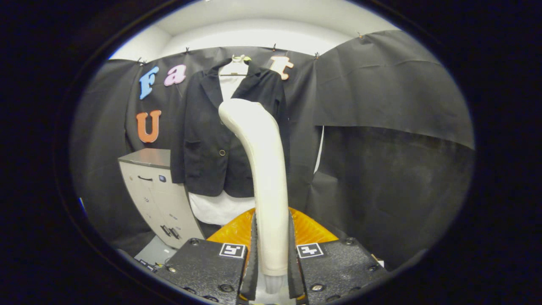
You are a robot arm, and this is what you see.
Seen from the camera, of the spot at (179, 211) and the spot at (337, 157) the further one is the spot at (337, 157).
The spot at (300, 140) and the spot at (297, 184) are 43.4 cm apart.
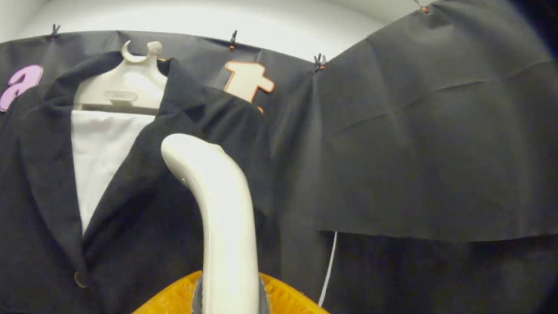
Seen from the camera, of the white steamer handle at (227, 256) and the spot at (250, 221) the further one is the spot at (250, 221).
The white panel at (98, 159) and the black jacket at (50, 219) are 9.5 cm apart.
